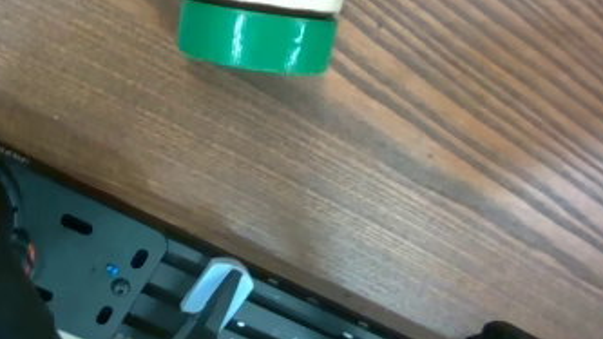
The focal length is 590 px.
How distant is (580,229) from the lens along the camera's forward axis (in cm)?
39.3

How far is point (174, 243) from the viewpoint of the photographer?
0.894ft

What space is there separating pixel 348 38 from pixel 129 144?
0.122m

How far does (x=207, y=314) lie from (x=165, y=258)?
44 mm

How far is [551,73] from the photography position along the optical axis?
0.347 meters

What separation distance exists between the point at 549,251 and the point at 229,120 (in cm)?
22.1

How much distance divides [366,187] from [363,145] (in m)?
0.025

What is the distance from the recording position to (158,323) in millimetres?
290

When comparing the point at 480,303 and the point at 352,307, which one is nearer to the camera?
the point at 352,307

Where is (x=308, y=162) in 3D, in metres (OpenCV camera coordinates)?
(0.003, -0.004, 0.319)

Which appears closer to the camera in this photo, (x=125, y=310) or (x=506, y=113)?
(x=125, y=310)

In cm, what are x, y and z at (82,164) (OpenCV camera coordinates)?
(-10.9, -0.2, 28.0)

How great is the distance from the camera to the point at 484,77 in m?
0.334

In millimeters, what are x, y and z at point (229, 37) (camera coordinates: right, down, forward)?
(-28, -50, 221)

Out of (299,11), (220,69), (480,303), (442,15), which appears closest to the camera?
(299,11)

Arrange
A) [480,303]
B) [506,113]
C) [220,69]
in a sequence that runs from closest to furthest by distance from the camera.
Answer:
1. [220,69]
2. [506,113]
3. [480,303]

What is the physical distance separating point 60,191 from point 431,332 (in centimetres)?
24.8

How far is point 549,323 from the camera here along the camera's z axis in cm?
41.3

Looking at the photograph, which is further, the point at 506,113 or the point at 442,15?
the point at 506,113

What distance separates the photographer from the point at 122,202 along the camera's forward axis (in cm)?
28.8

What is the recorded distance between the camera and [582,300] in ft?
1.359

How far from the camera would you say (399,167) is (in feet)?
1.107

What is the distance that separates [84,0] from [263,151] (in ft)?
0.384
